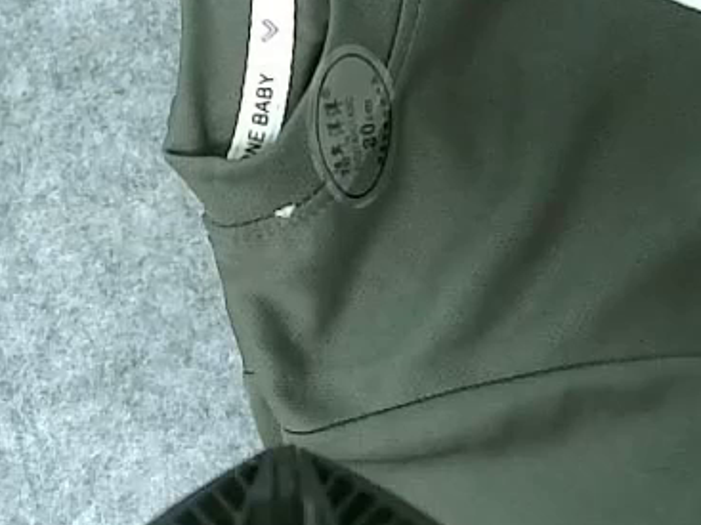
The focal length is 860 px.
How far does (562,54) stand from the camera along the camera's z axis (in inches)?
8.70

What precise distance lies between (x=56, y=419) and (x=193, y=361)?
4.2 centimetres

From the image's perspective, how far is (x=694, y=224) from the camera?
22.4 cm

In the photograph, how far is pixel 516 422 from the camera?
0.738 feet

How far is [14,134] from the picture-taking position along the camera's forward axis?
0.771ft

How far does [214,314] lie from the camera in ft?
0.77

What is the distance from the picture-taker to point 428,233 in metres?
0.22

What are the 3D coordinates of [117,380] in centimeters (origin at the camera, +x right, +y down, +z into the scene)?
(-6.4, 3.3, 23.6)

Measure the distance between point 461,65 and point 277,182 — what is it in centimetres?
5.4

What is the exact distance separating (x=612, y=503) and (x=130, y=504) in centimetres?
13.1

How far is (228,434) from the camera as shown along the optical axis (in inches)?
9.23

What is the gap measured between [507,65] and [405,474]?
10.9 centimetres

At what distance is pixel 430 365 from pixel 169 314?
7.3 centimetres

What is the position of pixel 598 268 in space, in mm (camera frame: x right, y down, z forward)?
(64, 2, 225)

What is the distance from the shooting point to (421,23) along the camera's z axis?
0.691 feet

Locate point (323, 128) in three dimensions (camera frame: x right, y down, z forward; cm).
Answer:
(-0.6, -3.1, 20.7)

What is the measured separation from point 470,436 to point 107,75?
5.34 inches

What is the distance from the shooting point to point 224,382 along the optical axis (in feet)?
0.77
